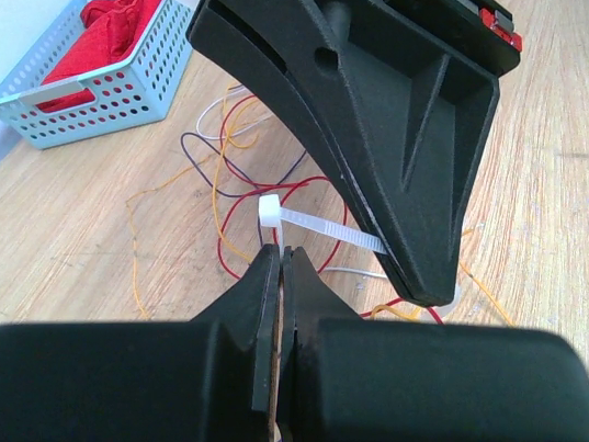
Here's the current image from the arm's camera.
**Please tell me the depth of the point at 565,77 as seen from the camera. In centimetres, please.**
The camera is 33.6 centimetres from the point at 565,77.

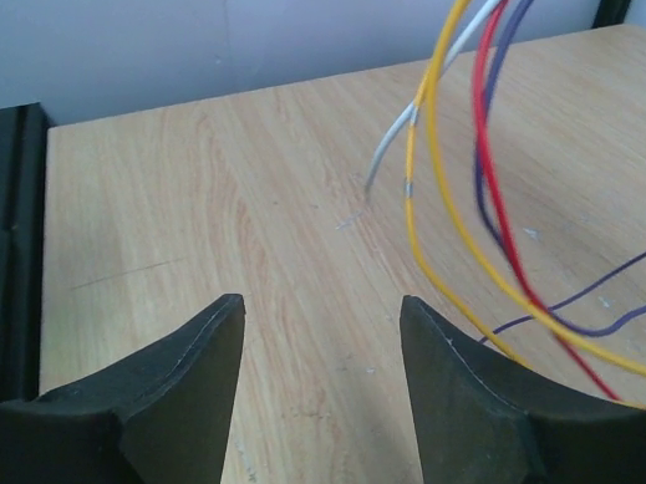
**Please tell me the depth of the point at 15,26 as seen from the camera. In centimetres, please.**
The camera is 44.9 centimetres from the point at 15,26.

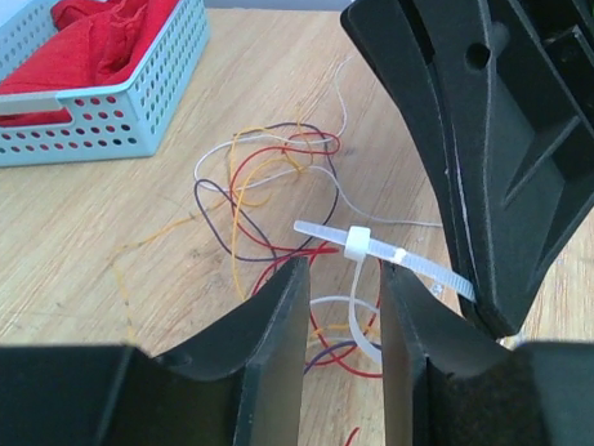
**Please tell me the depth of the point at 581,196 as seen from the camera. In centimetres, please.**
The camera is 15.9 centimetres from the point at 581,196.

